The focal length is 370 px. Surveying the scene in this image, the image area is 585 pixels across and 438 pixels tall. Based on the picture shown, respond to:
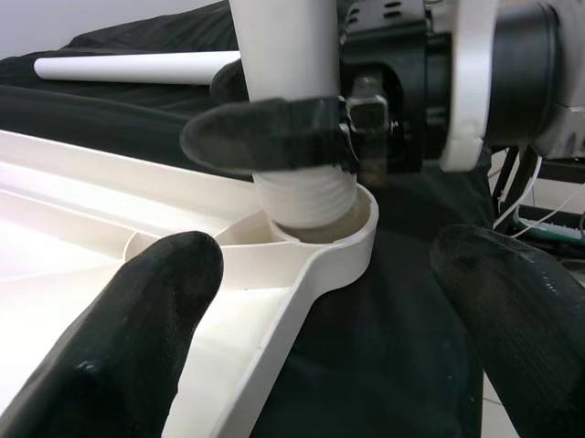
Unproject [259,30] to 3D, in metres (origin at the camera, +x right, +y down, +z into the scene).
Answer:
(-0.011, -0.059, 0.114)

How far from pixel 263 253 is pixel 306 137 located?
6.3 centimetres

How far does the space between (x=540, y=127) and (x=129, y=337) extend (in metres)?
0.130

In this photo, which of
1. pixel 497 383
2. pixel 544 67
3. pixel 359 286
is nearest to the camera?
pixel 497 383

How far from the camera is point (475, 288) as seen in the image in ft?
0.261

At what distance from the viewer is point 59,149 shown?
0.890ft

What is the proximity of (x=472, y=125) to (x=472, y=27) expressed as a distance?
0.028m

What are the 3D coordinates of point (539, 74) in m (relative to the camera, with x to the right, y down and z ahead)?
(0.072, -0.043, 0.107)

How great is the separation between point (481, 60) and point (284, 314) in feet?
0.339

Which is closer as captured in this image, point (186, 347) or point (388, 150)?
point (186, 347)

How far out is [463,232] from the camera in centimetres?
9.0

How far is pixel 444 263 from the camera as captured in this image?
0.092 m

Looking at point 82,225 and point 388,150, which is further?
point 82,225

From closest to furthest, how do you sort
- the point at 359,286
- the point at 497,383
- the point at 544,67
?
the point at 497,383
the point at 544,67
the point at 359,286

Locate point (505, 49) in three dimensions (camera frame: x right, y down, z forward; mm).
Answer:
(62, -50, 107)

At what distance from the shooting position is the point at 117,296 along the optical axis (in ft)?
0.211

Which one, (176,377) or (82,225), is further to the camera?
(82,225)

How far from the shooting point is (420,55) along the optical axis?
110 mm

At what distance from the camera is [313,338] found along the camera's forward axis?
0.163m

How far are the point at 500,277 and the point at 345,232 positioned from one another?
0.103 m

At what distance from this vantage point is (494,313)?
73mm

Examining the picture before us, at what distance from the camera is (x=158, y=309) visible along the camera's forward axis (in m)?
0.067

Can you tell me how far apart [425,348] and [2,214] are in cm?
26.8
